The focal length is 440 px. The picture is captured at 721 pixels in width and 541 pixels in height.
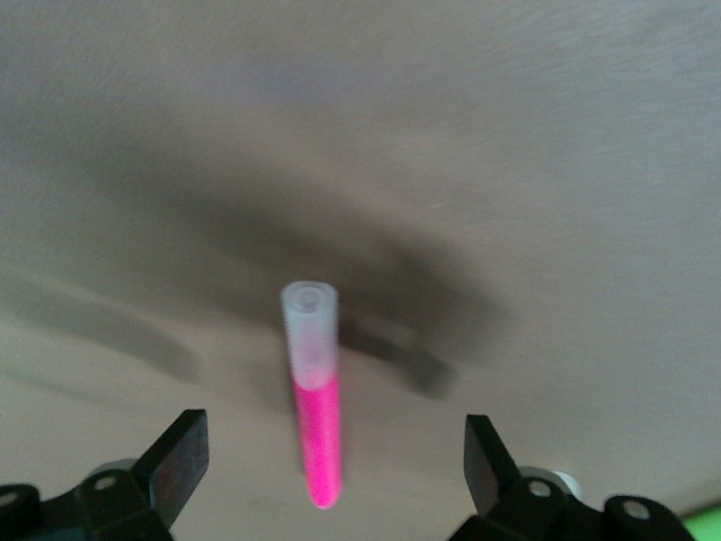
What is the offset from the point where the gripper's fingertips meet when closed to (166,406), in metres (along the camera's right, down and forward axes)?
(-0.070, -0.009, 0.012)

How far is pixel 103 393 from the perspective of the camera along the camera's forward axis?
0.572 ft

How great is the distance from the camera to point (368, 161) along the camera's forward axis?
101 mm

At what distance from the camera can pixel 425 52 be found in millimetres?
85

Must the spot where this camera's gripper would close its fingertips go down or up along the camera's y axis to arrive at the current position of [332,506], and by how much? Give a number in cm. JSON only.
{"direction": "down", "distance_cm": 5.8}

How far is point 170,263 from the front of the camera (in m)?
0.13

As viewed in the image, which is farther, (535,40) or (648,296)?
(648,296)

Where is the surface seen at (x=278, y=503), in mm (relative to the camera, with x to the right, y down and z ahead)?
(-45, 120, 229)

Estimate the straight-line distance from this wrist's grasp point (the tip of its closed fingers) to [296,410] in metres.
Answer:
0.02

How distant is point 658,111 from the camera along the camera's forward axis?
0.290ft

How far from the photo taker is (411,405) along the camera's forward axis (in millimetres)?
162

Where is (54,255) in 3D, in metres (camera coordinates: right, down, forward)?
(-0.091, -0.006, 0.128)

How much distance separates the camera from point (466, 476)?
14.5cm

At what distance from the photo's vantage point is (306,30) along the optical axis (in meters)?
0.08

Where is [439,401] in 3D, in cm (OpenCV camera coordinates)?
(2.8, 4.6, 15.9)

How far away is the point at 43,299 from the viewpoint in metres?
0.14

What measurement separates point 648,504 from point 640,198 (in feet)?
0.22

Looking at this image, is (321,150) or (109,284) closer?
(321,150)

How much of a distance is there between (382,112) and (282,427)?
0.14 meters

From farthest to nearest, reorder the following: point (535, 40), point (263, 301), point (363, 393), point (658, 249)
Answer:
point (363, 393)
point (263, 301)
point (658, 249)
point (535, 40)

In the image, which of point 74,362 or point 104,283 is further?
point 74,362

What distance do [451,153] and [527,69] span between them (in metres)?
0.02

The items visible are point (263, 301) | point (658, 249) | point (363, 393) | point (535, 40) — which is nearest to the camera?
point (535, 40)

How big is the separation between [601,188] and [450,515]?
0.614ft

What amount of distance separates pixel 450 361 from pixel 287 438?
84 millimetres

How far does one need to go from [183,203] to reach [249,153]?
0.081ft

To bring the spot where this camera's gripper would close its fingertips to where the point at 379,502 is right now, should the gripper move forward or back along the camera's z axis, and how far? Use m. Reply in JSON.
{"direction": "forward", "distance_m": 0.053}
